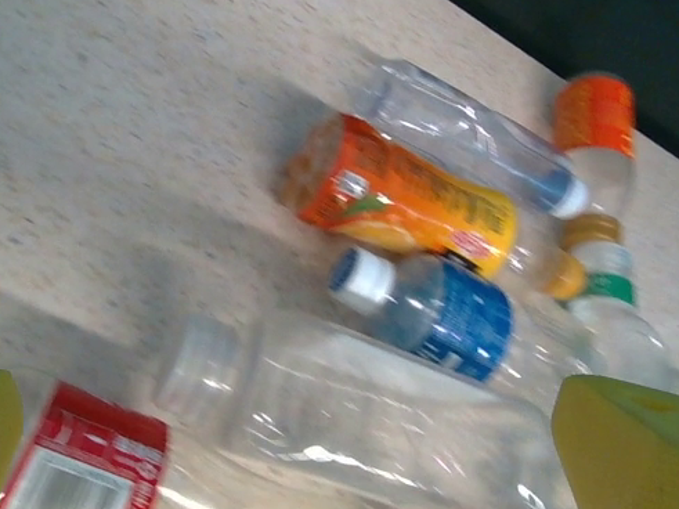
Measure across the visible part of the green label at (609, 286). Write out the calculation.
Physical size: about 3.1 cm
Endpoints: (587, 282), (634, 291)
Size in pixels = sqrt((634 - 587)^2 + (291 - 282)^2) = 48 px
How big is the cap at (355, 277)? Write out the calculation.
Physical size: about 3.1 cm
Endpoints: (334, 267), (388, 294)
Size in pixels = sqrt((388 - 334)^2 + (294 - 267)^2) = 60 px
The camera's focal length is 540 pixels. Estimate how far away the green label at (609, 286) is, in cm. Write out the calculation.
Distance from the camera = focal length * physical size / size in pixels = 540 * 3.1 / 48 = 34.9 cm
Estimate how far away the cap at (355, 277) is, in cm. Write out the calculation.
Distance from the camera = focal length * physical size / size in pixels = 540 * 3.1 / 60 = 27.9 cm
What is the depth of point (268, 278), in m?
0.29
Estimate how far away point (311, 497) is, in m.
0.26
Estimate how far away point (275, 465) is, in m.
0.19
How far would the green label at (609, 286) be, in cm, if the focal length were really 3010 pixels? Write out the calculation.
Distance from the camera = focal length * physical size / size in pixels = 3010 * 3.1 / 48 = 194.4 cm
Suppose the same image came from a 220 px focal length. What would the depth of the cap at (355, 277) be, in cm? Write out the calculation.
Distance from the camera = focal length * physical size / size in pixels = 220 * 3.1 / 60 = 11.4 cm
